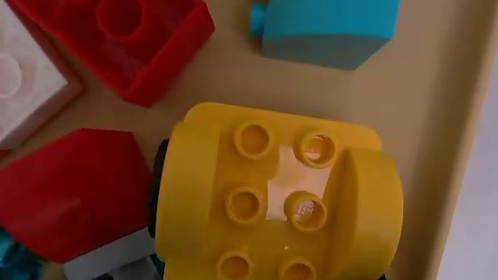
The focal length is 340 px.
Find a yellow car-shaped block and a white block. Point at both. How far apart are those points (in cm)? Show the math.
Yellow car-shaped block: pixel (272, 230), depth ≈ 7.5 cm
White block: pixel (16, 73), depth ≈ 9.6 cm
Offset across the image ≈ 8.2 cm
Depth offset = 9.6 − 7.5 = 2.1 cm
Distance = √(offset across the image² + depth offset²) = √(8.2² + 2.1²) = 8.5 cm
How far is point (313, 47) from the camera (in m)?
0.090
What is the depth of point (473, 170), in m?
0.105
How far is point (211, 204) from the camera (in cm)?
7.3
